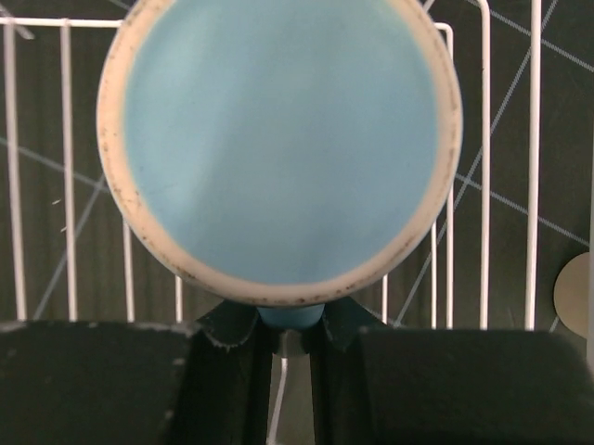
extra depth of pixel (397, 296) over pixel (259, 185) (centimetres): 18
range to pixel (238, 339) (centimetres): 7
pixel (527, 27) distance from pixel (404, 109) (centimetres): 25
